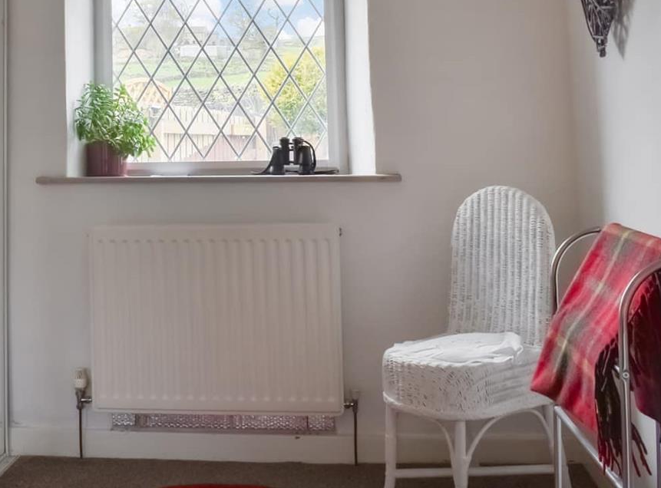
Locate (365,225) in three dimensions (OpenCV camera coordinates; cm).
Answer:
(11, -6, 215)

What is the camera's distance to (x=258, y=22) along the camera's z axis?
8.08 feet

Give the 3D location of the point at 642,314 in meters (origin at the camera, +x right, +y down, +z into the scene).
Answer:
(0.48, 0.11, 1.03)

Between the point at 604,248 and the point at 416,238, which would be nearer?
the point at 604,248

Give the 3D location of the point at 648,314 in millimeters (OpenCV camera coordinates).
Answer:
(485, 108, 1023)

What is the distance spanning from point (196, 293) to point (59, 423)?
678 mm

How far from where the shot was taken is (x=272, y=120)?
2465 millimetres

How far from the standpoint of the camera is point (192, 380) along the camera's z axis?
213cm

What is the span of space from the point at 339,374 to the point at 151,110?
3.93ft

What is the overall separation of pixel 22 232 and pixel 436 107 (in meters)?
1.42

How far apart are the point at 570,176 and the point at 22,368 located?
1.90 meters

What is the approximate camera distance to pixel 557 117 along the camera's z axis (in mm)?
2084

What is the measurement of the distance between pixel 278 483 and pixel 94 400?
659mm

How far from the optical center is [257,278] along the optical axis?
82.6 inches

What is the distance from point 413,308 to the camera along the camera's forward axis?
2156 mm

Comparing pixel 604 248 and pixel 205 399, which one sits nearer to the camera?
pixel 604 248

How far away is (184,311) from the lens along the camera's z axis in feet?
6.95

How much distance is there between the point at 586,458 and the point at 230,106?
5.55ft

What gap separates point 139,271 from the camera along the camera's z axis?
2.13 m

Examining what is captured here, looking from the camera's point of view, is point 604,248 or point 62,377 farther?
point 62,377

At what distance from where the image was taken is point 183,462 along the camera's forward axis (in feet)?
7.18
